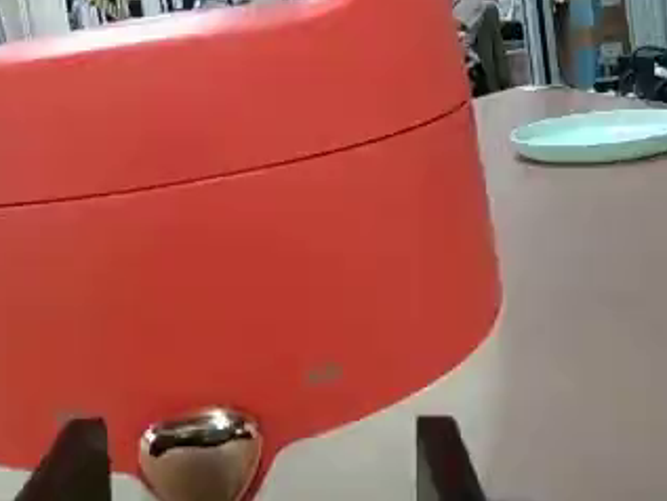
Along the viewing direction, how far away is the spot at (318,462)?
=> 196 millimeters.
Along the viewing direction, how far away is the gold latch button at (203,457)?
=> 181 millimeters.
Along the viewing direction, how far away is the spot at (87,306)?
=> 177 millimeters.
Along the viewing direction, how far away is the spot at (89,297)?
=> 176 millimeters.
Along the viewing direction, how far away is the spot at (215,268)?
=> 176 millimeters.
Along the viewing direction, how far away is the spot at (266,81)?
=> 170 millimeters.
